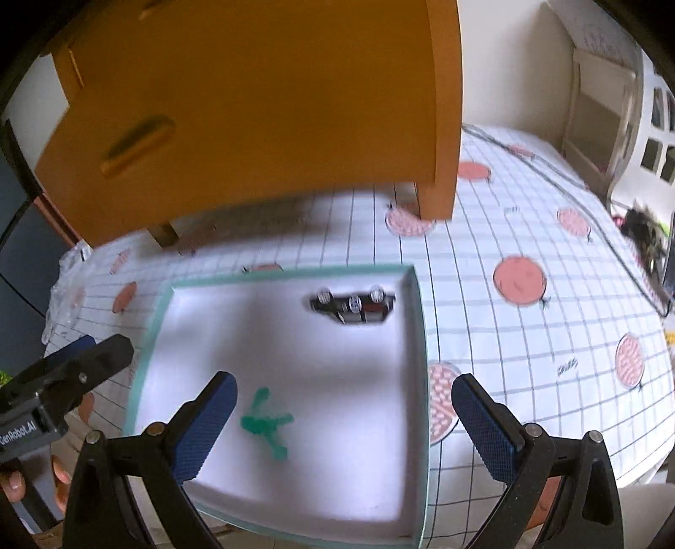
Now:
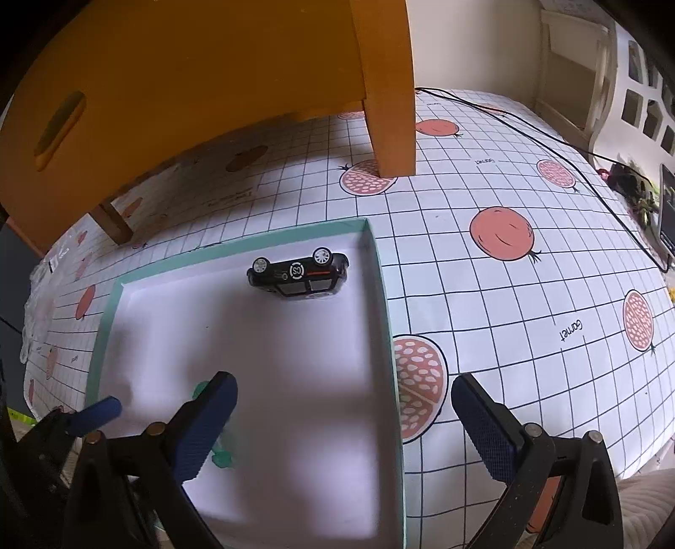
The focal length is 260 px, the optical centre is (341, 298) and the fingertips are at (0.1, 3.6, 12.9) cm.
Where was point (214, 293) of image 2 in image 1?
[272, 310]
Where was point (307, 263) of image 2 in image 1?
[363, 298]
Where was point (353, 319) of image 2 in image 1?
[396, 346]
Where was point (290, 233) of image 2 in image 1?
[346, 268]
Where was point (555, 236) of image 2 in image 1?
[564, 284]
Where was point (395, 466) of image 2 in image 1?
[421, 463]
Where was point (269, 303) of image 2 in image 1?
[326, 326]
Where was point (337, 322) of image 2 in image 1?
[383, 346]
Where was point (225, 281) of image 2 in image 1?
[283, 301]
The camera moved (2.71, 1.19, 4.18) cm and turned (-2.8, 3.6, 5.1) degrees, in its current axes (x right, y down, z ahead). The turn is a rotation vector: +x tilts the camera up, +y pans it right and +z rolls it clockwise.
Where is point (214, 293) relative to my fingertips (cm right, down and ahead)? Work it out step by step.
In image 1: (272, 310)
Lens distortion: too large to triangulate
Depth by eye ≈ 21.2 cm
Right of the camera ≈ -11.3 cm
Down from the camera ≈ -0.4 cm
Offset = (right, down, depth) - fingertips = (-11.3, -0.4, 21.2) - (0.1, 3.6, 12.9) = (-11.4, -4.0, 8.3) cm
Would the fingertips close on that exact spot? no
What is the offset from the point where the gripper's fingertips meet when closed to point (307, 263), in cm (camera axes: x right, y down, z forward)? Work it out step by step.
In image 1: (363, 298)
Lens distortion: small
Corrected for the turn = (363, 298) rotated by (2.8, -3.6, -5.1) degrees = (346, 284)
Parallax in x = 346 - 307 = 39 px
Pixels from centre = 346 - 341 = 5 px
Depth = (focal length * move right - pixels from centre * move ahead) / parallax = (260 * 2.71 - 5 * 4.18) / 39 = (704.6 - 20.9) / 39 = 683.7 / 39 = 17.5 cm
Right of the camera = (x - centre x) * depth / focal length = (307 - 341) * 17.5 / 260 = -2.3 cm
Down from the camera = (y - centre y) * depth / focal length = (263 - 298) * 17.5 / 260 = -2.4 cm
Offset = (right, down, depth) - fingertips = (-2.3, -2.4, 17.5) - (0.1, 3.6, 12.9) = (-2.4, -6.0, 4.6) cm
Would the fingertips close on that exact spot? no
